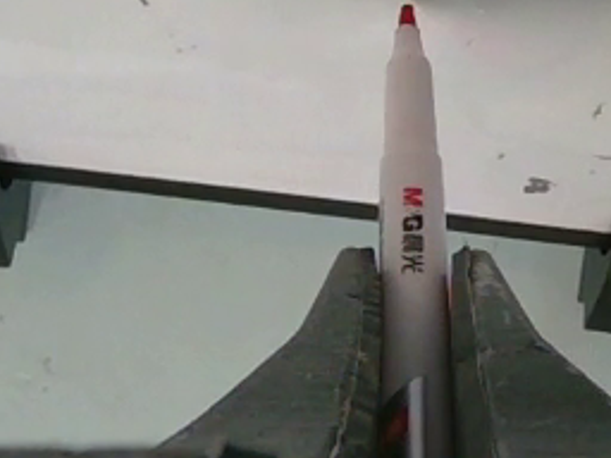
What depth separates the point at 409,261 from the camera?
0.131 meters

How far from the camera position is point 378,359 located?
102 mm

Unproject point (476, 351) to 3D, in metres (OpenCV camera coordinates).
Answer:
(0.017, 0.012, 0.100)

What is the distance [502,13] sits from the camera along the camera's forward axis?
0.190 metres

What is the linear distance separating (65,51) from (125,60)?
0.040 feet

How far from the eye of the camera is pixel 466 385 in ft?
0.306

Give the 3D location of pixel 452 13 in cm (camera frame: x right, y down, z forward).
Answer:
(2.8, -4.1, 19.2)

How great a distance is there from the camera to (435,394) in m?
0.094

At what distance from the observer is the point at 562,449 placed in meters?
0.079

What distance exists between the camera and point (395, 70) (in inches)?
6.80

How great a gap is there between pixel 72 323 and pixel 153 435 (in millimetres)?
36

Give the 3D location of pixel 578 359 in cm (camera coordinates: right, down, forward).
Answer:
(7.1, 3.4, 26.2)

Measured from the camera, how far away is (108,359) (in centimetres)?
27.2

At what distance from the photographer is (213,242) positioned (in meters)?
0.265

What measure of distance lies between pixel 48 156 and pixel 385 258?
0.429 ft

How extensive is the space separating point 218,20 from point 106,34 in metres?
0.024

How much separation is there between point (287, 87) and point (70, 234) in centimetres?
8.2
